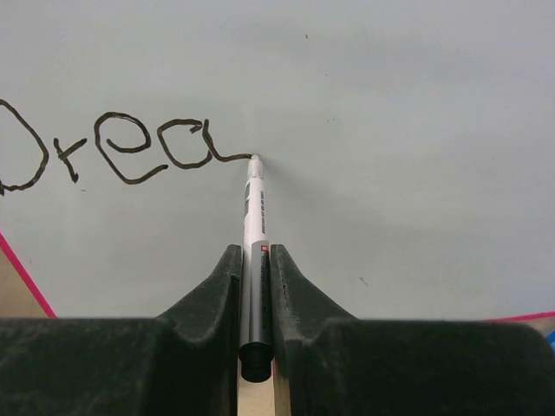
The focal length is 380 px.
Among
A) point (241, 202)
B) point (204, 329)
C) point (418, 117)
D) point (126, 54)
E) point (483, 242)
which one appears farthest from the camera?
point (483, 242)

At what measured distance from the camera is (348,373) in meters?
0.04

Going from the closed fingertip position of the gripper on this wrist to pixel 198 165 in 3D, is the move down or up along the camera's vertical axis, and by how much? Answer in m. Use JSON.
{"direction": "up", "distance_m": 0.042}

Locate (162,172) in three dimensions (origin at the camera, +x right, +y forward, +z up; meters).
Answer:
(-0.067, 0.217, 0.020)

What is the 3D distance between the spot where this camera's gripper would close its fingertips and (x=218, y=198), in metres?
0.09

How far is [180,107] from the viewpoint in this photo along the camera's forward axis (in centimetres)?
19.6

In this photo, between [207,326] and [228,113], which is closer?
[207,326]

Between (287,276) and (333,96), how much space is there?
122 mm

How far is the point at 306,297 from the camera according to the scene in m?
0.09

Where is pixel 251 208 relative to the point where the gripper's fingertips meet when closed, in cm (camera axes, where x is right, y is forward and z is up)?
(-0.3, 1.7, 1.8)

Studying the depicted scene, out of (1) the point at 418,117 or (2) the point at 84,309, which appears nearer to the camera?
(1) the point at 418,117

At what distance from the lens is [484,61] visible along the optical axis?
194 mm

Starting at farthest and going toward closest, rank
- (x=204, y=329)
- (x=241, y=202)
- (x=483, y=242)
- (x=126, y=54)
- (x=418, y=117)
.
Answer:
1. (x=483, y=242)
2. (x=241, y=202)
3. (x=418, y=117)
4. (x=126, y=54)
5. (x=204, y=329)

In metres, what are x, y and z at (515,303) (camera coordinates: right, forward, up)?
(0.186, 0.299, -0.075)

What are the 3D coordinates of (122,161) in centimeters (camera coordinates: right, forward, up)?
(-8.9, 21.1, 2.6)

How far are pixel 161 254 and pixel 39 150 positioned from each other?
96 mm

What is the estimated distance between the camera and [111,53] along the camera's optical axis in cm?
17.9

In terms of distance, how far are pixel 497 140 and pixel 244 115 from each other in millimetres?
145

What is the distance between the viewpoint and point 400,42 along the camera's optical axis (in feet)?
0.61

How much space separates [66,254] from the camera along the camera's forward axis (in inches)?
9.66

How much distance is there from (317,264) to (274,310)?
161mm

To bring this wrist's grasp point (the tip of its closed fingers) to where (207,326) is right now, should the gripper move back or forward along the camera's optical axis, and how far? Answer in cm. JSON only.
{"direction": "back", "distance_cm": 7.8}

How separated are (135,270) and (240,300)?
0.18m

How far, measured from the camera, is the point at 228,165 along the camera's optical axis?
217 millimetres

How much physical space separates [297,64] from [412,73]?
59 mm

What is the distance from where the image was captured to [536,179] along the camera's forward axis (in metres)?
0.24

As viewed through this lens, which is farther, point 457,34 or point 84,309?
point 84,309
